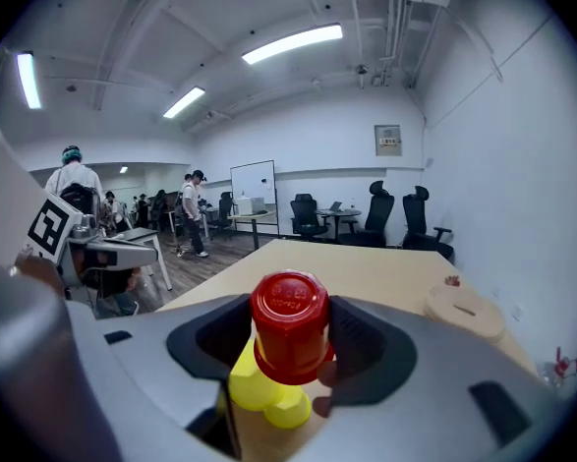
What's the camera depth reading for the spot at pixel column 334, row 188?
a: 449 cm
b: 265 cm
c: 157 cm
b
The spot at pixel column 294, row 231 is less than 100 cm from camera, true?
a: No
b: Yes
a
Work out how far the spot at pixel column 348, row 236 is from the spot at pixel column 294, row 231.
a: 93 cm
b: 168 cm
a
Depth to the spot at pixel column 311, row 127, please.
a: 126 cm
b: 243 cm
b
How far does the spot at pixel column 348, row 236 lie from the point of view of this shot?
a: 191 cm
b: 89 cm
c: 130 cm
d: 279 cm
a
